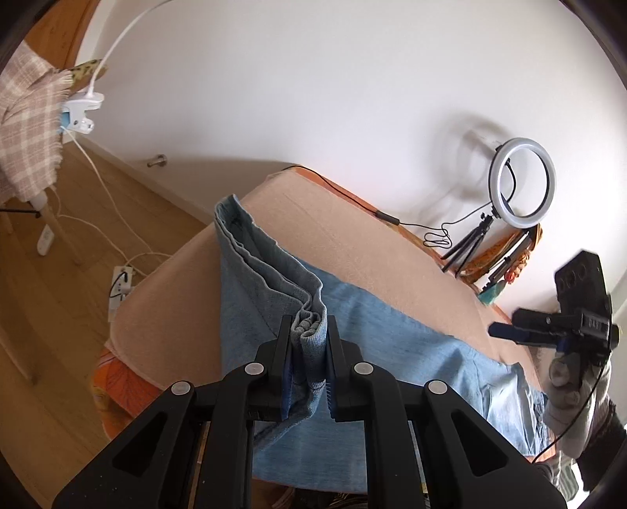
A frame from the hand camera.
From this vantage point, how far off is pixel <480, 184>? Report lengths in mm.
543 mm from the camera.

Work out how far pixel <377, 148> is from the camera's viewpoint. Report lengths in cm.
It's roughly 56.6 cm from the lens.

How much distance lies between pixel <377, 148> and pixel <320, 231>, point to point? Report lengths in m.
roughly 0.339 m

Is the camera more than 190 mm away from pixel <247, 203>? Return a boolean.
true

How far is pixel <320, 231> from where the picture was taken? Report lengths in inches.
Roughly 15.6 in.

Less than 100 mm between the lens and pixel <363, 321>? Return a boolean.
false

